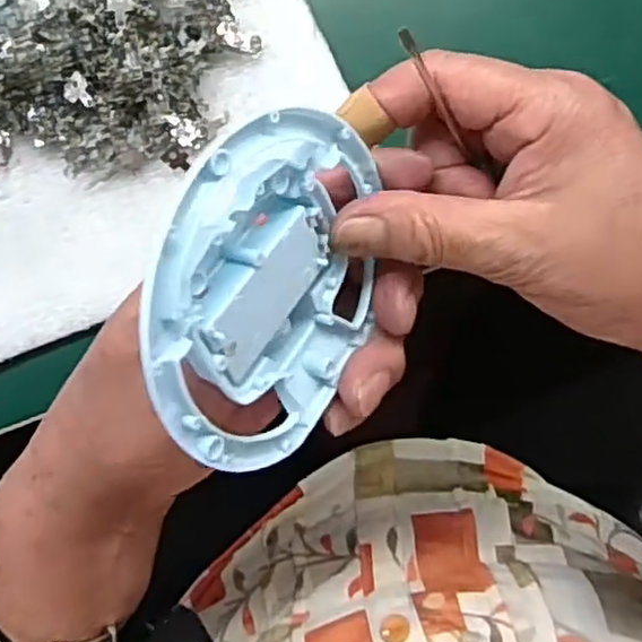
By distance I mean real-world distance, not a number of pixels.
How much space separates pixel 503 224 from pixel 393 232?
0.108 ft

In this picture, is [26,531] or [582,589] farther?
[582,589]

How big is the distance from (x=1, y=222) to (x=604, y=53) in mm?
280

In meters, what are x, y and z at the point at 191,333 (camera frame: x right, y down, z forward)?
(-0.034, 0.003, 0.202)

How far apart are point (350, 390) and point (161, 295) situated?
86 mm

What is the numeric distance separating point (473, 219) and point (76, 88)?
0.591 feet

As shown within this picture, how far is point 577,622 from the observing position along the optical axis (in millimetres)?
360

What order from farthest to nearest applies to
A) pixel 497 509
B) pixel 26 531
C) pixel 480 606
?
pixel 497 509 → pixel 480 606 → pixel 26 531

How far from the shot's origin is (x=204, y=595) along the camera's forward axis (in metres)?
0.441

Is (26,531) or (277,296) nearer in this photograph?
(277,296)

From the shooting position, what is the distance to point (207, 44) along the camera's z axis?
0.315 m

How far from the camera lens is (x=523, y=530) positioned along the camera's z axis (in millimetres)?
432

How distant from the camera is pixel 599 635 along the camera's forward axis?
35.8 centimetres

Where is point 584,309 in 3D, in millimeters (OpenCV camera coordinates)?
(80, -5, 241)

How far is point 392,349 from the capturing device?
0.260 m

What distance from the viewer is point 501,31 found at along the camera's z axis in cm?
34.1

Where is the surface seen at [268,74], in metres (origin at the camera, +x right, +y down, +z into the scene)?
(-0.023, -0.108, 0.324)

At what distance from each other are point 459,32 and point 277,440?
0.209 m

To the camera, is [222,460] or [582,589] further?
[582,589]

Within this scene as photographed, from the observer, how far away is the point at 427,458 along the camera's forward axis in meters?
0.475

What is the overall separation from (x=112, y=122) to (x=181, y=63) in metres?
0.038

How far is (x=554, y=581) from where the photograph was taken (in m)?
0.381

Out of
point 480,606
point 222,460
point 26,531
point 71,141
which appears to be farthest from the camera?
point 480,606
